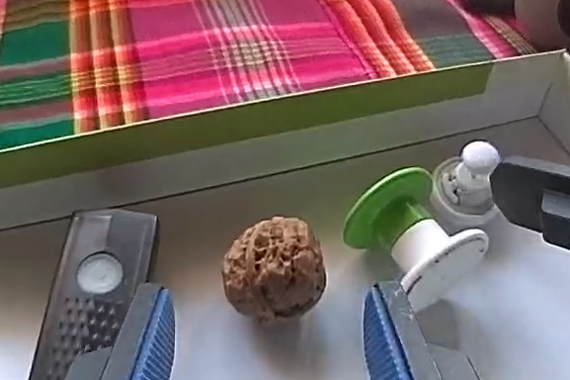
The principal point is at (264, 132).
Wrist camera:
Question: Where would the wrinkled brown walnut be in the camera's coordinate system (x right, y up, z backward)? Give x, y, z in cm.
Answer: [0.3, -3.5, -15.6]

